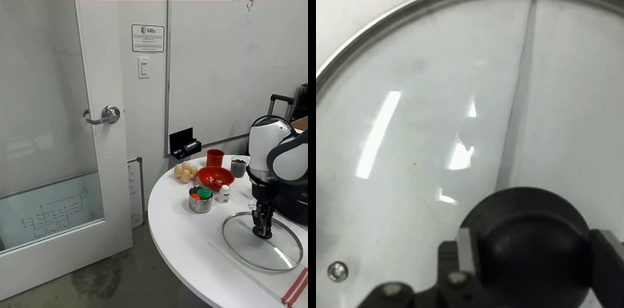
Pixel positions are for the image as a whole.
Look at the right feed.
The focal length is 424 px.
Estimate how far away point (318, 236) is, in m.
0.211
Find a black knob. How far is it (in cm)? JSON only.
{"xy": [531, 249], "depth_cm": 15.5}
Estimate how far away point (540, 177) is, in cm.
20.9
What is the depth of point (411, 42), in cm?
20.1
